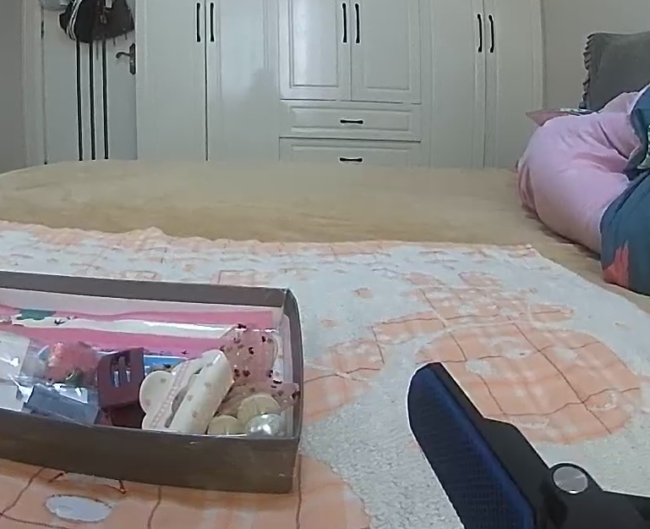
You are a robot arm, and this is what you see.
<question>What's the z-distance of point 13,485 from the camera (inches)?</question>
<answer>8.8 inches</answer>
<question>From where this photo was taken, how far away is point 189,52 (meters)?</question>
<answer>2.565 meters</answer>
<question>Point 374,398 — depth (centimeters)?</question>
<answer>35.8 centimeters</answer>
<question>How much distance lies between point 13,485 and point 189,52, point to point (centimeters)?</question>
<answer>271.5 centimeters</answer>
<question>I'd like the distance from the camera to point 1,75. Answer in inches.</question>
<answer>104.4 inches</answer>
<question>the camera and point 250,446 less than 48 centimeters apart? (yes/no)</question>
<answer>yes</answer>
